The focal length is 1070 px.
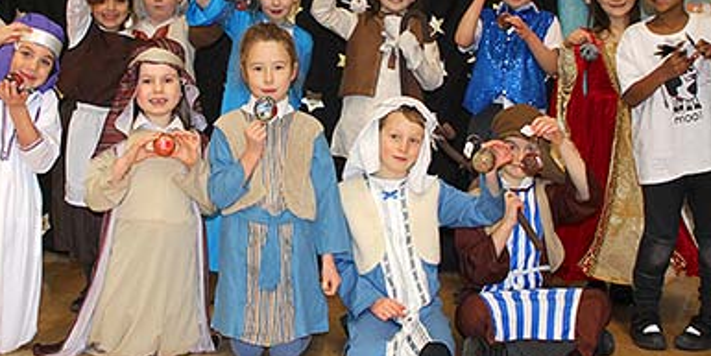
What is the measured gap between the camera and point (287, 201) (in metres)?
3.64

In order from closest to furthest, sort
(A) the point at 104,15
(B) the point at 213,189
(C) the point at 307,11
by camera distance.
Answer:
(B) the point at 213,189, (A) the point at 104,15, (C) the point at 307,11

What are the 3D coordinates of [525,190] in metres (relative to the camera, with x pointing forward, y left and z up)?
(3.77, -0.59, -0.04)

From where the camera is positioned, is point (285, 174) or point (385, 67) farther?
point (385, 67)

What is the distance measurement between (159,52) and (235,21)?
3.28 ft

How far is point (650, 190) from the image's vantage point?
4.11 metres

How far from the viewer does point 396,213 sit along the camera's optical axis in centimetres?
369

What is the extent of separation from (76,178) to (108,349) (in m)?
1.02

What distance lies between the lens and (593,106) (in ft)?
15.0

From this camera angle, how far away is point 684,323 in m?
4.42

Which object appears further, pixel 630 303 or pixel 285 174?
pixel 630 303

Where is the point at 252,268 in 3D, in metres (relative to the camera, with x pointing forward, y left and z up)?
(3.61, 0.35, -0.31)

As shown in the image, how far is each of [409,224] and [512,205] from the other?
1.18 ft

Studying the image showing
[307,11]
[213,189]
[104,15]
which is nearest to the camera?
[213,189]

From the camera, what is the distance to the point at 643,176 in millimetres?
4110

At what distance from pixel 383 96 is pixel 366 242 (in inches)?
40.4

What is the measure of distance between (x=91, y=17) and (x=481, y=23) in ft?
5.56

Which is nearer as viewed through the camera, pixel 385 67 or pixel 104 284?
pixel 104 284

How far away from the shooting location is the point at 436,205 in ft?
12.2

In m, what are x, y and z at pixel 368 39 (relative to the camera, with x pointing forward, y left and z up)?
(4.54, -0.06, 0.59)

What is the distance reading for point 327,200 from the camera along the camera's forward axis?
12.0 feet

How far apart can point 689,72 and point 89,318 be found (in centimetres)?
239

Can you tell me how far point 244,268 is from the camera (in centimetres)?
362
